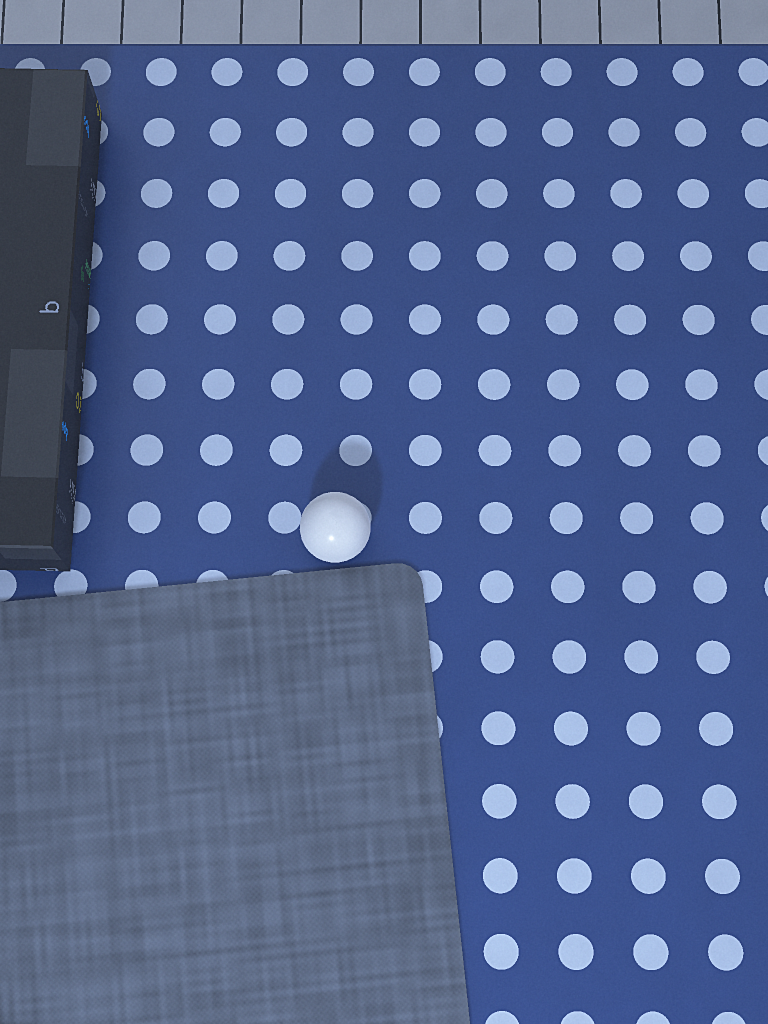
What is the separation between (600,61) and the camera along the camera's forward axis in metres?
0.717

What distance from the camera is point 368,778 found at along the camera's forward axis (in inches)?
25.40

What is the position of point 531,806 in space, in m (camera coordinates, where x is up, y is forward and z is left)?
(-0.102, 0.644, -0.051)

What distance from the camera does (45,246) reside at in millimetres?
660

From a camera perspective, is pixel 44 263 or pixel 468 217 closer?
pixel 44 263

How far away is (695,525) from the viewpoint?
0.669 m

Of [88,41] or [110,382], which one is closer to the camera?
[110,382]

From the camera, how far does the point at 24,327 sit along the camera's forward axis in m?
0.653

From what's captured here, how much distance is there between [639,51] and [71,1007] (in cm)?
41.2

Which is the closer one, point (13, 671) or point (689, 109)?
point (13, 671)

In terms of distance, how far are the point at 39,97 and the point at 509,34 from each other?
82.9 centimetres

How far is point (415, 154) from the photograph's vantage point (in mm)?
708

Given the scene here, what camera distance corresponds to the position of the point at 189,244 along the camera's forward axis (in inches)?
27.51

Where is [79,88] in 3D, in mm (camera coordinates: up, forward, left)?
(154, 676, 111)

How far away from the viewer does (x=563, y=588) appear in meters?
0.664

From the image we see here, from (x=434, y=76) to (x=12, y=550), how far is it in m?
0.247

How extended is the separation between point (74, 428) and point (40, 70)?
132 mm
